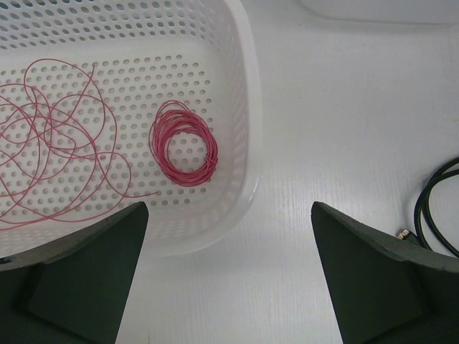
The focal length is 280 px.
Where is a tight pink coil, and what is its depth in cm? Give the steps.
Location: (171, 122)
Edge pixels: (159, 108), (206, 181)
Size in pixels = √((206 − 159)² + (181 − 108)²) = 87 px
Actual size ≈ 9.6 cm
Distance = focal length × actual size ÷ size in pixels = 280 × 9.6 ÷ 87 = 30.9 cm
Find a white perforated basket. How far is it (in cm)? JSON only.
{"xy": [185, 50], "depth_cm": 31.0}
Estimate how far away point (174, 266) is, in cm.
29.7
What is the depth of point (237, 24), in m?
0.226
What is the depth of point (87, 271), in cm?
9.0
